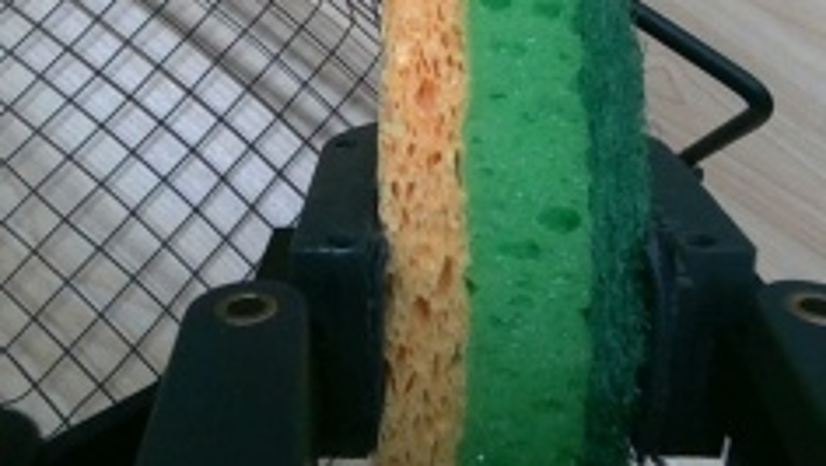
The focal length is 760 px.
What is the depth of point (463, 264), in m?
0.07
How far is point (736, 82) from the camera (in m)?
0.12
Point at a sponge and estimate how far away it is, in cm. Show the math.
Position in the image: (512, 75)
Endpoints: (387, 228), (643, 235)
Span in the image = sqrt((643 - 387)^2 + (235 - 228)^2) = 256 px
Physical span: about 2.5 cm
Depth = focal length * physical span / span in the image = 760 * 2.5 / 256 = 7.4 cm
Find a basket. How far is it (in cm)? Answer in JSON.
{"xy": [1, 155], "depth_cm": 22.5}
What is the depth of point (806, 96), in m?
0.26
